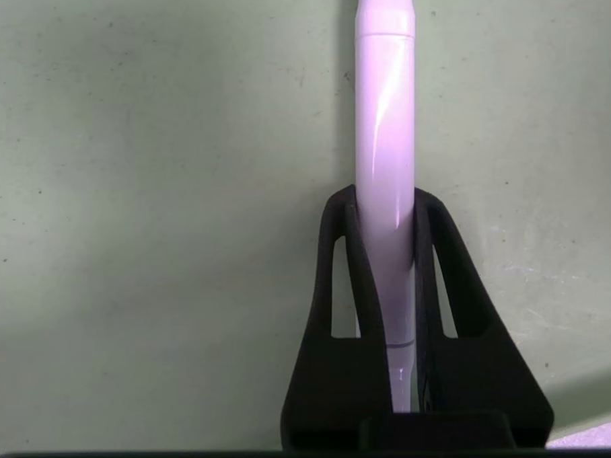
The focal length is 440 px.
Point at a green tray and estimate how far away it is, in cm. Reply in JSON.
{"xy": [122, 177], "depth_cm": 13.0}
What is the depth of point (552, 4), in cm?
12.6
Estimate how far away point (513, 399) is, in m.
0.068
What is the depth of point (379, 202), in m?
0.111
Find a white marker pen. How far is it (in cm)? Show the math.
Location: (383, 108)
Endpoints: (357, 193), (413, 193)
Apparent span = 413 − 357 = 56 px
True span ≈ 1.5 cm
Distance = focal length × true span / apparent span = 440 × 1.5 / 56 = 11.8 cm
